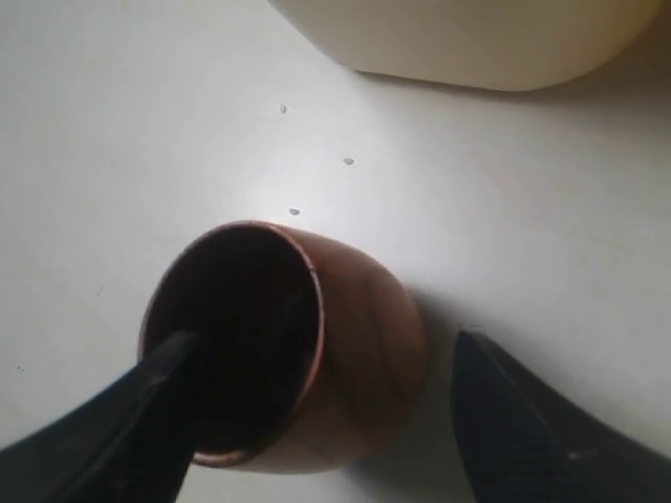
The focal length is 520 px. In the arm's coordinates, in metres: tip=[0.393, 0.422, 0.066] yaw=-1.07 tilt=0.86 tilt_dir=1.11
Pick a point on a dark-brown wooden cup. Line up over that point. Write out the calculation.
Dark-brown wooden cup: pixel (362, 334)
Going straight down, the gripper lands at: (363, 369)
Offset right in the picture ≈ -0.002 m
Offset up in the picture ≈ 0.009 m
Picture right, in the arm's axes = (cos(yaw), sin(yaw)) = (cos(-1.07), sin(-1.07)) = (0.480, -0.877)
Picture up, in the arm's axes = (-sin(yaw), cos(yaw)) = (0.877, 0.480)
Move = offset right · picture right + offset up · picture up = -0.002 · (0.480, -0.877) + 0.009 · (0.877, 0.480) = (0.007, 0.006) m
New position = tip + move = (0.393, 0.422) + (0.007, 0.006) = (0.400, 0.428) m
Distance to move = √(0.007² + 0.006²) = 0.009 m
Lined up before moving (within 0.02 m)? 0.009 < 0.02, so yes
